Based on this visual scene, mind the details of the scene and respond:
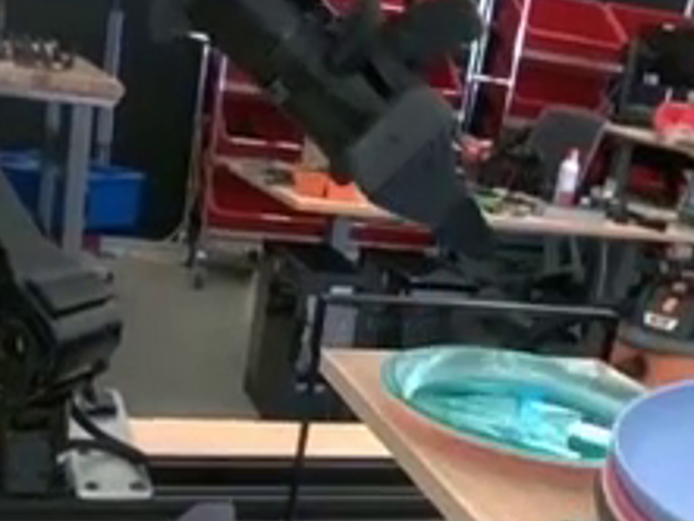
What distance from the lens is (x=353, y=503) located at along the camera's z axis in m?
0.692

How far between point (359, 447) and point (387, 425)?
302 millimetres

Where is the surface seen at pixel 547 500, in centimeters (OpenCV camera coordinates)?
(8.4, 10.2, 42.9)

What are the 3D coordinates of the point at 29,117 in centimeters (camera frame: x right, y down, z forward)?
(-103.6, -45.9, 330.8)

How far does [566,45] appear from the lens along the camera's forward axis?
448.6 cm

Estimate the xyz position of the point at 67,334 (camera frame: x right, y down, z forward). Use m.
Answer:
(-0.173, 0.046, 0.615)

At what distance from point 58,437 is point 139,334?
2.829 metres

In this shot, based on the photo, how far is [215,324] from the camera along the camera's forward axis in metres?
3.653

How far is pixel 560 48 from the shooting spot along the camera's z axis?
448.3 cm

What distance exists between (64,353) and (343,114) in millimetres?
236

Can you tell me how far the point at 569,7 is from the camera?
4.487 meters

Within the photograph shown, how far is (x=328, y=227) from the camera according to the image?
332.1cm

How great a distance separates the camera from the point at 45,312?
0.607 metres

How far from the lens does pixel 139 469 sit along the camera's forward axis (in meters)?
0.662

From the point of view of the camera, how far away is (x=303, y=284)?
2.903 metres
